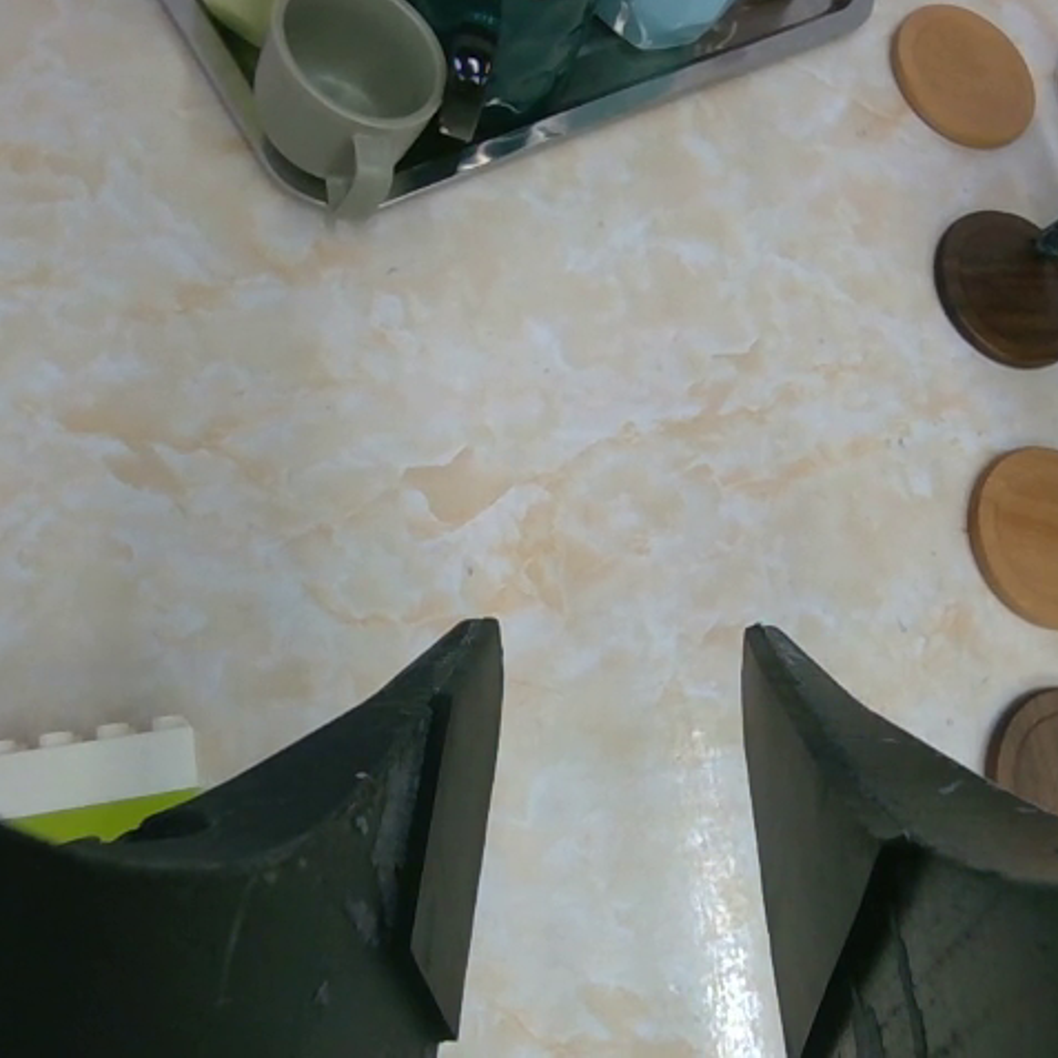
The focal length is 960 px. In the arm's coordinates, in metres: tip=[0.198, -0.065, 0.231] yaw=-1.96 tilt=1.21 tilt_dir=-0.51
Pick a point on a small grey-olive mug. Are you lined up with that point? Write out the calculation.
Small grey-olive mug: at (367, 36)
Spot straight below the gripper: (437, 761)
Offset right in the image ≈ -0.050 m
Offset up in the image ≈ 0.267 m
Image right, in the arm's axes = (cos(yaw), sin(yaw)) = (cos(-1.96), sin(-1.96)) = (-0.379, -0.925)
Image up, in the arm's axes = (-sin(yaw), cos(yaw)) = (0.925, -0.379)
Move = offset right × image right + offset up × image up = -0.050 × (-0.379, -0.925) + 0.267 × (0.925, -0.379) = (0.266, -0.055) m
Target = tip + move = (0.198, -0.065) + (0.266, -0.055) = (0.464, -0.120) m
Length of the move = √(0.266² + (-0.055)²) = 0.272 m
Lined up (within 0.02 m)? 0.272 ≥ 0.02, so no
